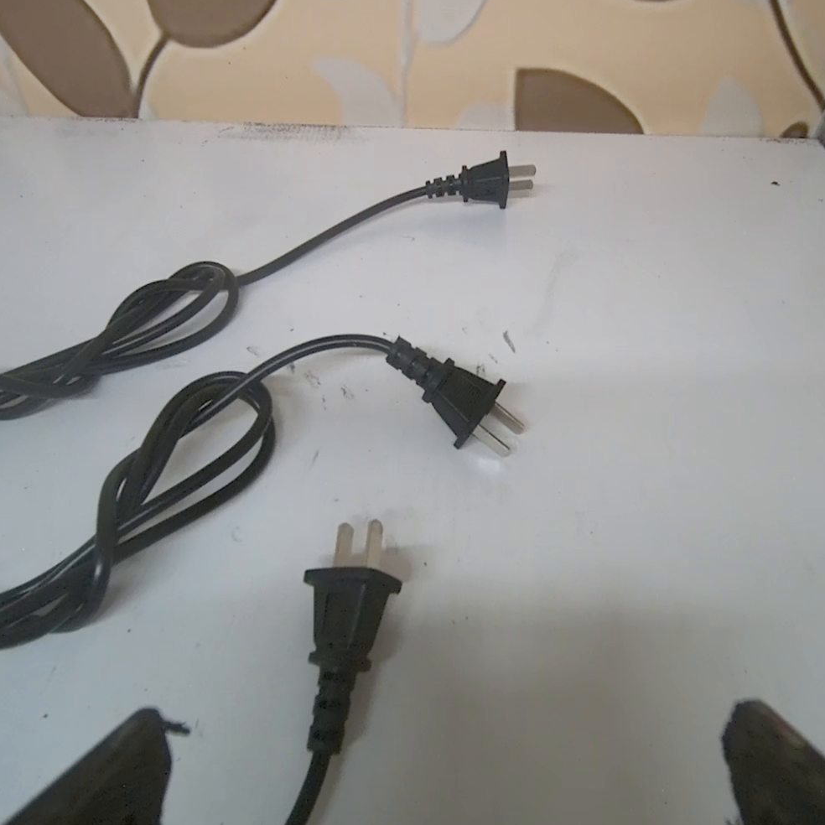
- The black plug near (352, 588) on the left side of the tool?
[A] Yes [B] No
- A
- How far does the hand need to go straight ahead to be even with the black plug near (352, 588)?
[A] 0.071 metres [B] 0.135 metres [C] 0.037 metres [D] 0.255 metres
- A
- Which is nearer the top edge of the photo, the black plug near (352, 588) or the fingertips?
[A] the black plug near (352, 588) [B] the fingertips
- A
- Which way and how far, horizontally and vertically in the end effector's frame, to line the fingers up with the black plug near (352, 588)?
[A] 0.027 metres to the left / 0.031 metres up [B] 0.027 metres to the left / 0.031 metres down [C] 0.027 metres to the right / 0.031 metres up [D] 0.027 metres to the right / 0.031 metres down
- B
